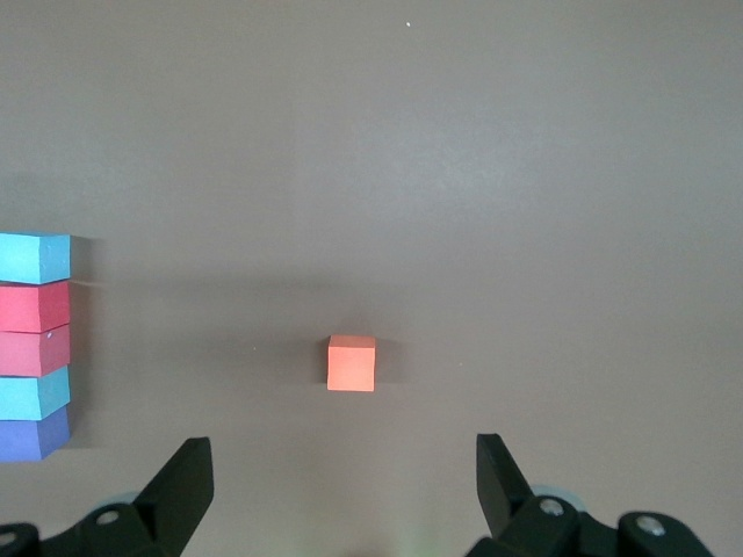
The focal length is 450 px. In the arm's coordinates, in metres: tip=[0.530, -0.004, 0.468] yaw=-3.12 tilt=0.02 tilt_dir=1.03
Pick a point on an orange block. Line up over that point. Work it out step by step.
Orange block: at (352, 354)
Spot straight below the gripper: (367, 277)
Error right in the picture ≈ -0.020 m
Error up in the picture ≈ -0.095 m
Picture right, in the arm's axes = (cos(yaw), sin(yaw)) = (cos(-3.12), sin(-3.12)) = (-1.000, -0.022)
Picture up, in the arm's axes = (-sin(yaw), cos(yaw)) = (0.022, -1.000)
Move = error right × picture right + error up × picture up = -0.020 × (-1.000, -0.022) + (-0.095) × (0.022, -1.000) = (0.018, 0.095) m
Target = tip + move = (0.530, -0.004) + (0.018, 0.095) = (0.548, 0.091) m
Length of the move = √(0.018² + 0.095²) = 0.097 m
Lined up before the move (within 0.02 m)? 0.097 ≥ 0.02, so no
